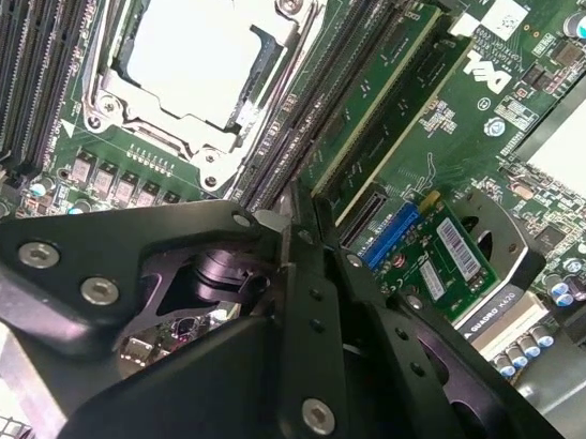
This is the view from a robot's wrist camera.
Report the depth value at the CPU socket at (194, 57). About 16.1 centimetres from the camera.
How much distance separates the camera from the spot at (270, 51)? Depth: 16.2 centimetres.
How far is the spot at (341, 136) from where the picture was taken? That's 16.8 centimetres.
